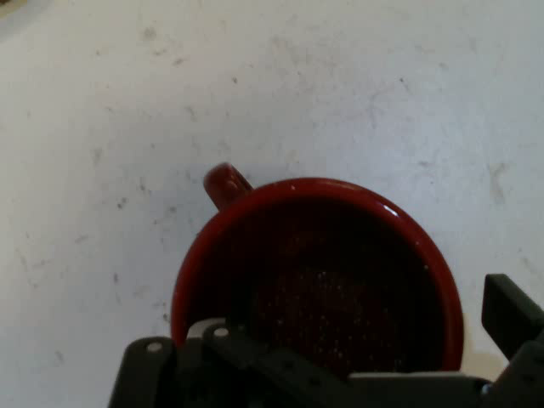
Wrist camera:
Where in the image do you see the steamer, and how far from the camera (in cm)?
I don't see any steamer in this image.
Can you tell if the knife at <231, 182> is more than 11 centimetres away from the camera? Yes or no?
I can't answer that: there isn't a knife in the photo.
